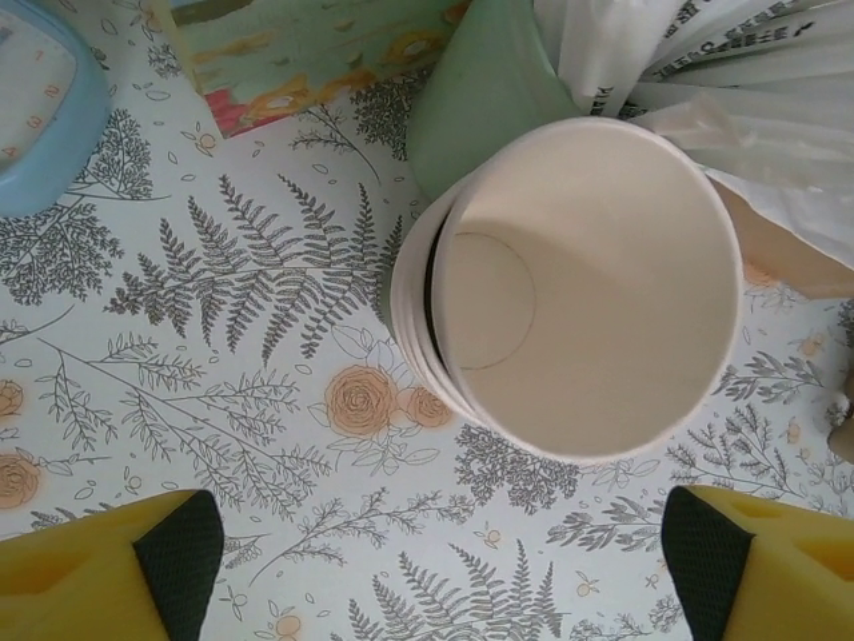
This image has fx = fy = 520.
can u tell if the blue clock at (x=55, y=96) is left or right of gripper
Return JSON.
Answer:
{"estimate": "left"}
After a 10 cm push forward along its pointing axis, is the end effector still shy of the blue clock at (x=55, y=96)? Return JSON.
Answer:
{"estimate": true}
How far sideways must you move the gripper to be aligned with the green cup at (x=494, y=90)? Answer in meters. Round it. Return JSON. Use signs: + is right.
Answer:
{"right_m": 0.02}
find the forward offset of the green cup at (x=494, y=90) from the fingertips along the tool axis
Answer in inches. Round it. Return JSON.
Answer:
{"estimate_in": 5}
